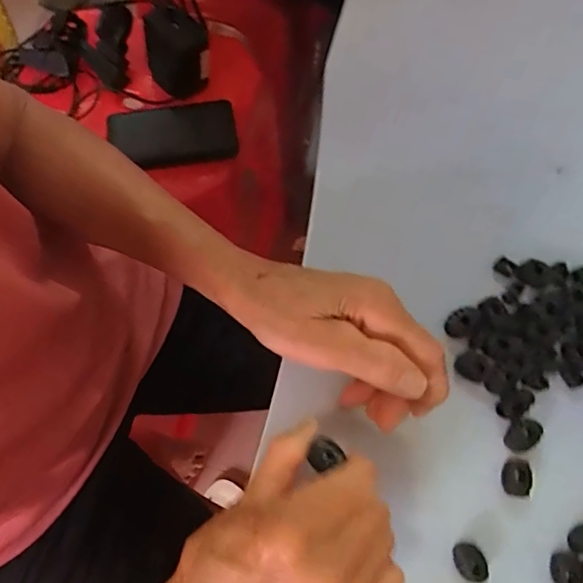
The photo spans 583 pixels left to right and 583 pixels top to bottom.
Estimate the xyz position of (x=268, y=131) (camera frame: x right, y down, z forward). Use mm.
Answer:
(-54, -336, 1124)

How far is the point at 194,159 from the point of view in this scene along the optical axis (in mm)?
661

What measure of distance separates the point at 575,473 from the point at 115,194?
328mm

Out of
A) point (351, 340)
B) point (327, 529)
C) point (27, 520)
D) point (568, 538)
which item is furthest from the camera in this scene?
point (27, 520)

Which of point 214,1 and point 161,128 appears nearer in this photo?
point 161,128

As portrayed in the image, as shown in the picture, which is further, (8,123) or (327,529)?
(8,123)

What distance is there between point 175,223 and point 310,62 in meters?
0.91

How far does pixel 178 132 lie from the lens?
64.8cm

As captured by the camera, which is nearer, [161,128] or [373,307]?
[373,307]

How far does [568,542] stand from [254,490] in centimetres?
19.0

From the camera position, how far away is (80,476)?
0.39 meters

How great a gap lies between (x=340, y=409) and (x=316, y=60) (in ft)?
3.19

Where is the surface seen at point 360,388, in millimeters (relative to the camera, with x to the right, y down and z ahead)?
(41, 60, 307)

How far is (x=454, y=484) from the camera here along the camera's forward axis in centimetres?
30.4

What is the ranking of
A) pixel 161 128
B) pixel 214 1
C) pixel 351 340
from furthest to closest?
pixel 214 1 > pixel 161 128 > pixel 351 340

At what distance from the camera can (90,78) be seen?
2.229 feet

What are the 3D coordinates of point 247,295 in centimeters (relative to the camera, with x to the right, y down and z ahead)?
(-2.5, 0.3, 27.8)

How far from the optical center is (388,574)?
238 mm

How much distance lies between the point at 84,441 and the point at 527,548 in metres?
0.32

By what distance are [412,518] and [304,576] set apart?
4.65 inches

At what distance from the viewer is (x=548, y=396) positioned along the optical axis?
0.32 m

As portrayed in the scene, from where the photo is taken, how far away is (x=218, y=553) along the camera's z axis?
0.720 ft

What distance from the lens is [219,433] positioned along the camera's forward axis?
0.86 meters
